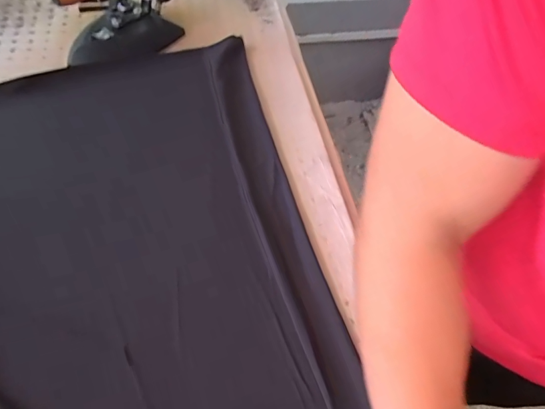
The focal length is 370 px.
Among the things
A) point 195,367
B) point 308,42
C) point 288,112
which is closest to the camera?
point 195,367

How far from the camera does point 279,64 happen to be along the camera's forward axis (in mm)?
661

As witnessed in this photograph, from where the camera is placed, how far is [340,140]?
1.709 meters

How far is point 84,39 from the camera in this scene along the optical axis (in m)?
0.605

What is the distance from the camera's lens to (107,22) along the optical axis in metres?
0.611

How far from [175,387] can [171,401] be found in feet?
0.044

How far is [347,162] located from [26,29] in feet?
4.181

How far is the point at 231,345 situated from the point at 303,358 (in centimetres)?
7.9

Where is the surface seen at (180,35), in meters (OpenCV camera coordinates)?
(-0.158, -0.286, 0.661)

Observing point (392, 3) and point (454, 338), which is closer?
point (454, 338)

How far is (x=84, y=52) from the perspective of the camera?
1.953 ft

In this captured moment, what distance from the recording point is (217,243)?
0.463 meters

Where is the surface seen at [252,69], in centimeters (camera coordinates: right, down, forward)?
(-3.4, -22.5, 65.0)

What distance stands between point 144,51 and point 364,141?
4.050 ft

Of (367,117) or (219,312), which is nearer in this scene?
(219,312)

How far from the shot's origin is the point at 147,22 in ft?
2.111

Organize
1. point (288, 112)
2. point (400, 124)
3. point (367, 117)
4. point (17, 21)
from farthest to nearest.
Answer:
point (367, 117), point (17, 21), point (288, 112), point (400, 124)

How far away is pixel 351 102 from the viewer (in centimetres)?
178.4

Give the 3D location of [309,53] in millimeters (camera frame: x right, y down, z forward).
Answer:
(144, -584, 1515)

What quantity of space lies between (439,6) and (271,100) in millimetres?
414

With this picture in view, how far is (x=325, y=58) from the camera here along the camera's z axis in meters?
1.564

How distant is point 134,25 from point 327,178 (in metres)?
0.414

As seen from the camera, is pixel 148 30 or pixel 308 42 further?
pixel 308 42
